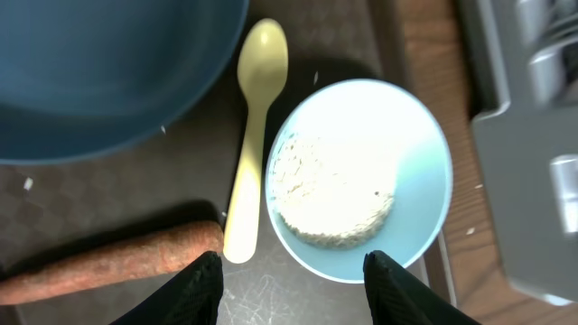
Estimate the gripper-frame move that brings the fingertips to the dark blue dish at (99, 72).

118 mm left, 43 mm up, 115 mm forward.

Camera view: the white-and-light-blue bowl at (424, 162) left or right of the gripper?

Right.

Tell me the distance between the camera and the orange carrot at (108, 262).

167 mm.

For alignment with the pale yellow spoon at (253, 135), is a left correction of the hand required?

Yes.

